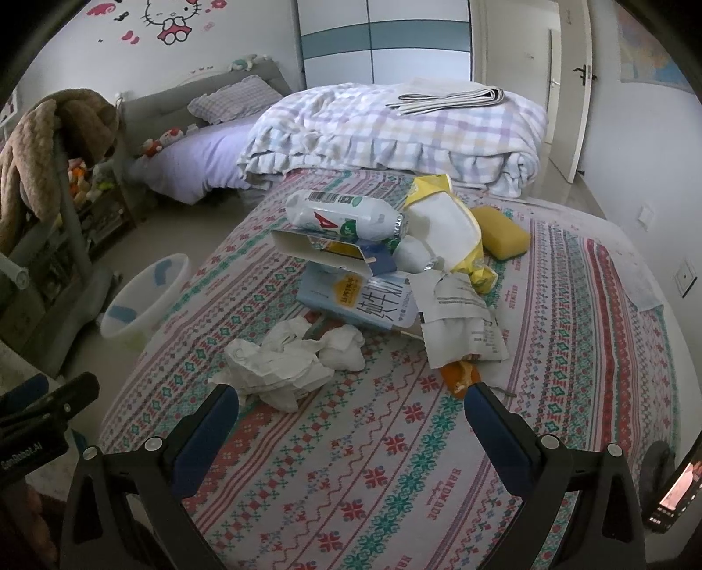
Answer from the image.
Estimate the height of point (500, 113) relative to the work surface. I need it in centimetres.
15.9

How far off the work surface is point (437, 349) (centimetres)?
3.9

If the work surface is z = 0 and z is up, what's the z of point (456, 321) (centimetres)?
4.2

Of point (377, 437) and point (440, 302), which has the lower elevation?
point (377, 437)

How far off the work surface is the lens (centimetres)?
19.5

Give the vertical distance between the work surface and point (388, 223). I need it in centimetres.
8.2

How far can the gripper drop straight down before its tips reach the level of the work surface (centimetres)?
7.4

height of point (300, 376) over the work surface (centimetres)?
3.6

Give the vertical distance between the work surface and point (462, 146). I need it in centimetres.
9.0

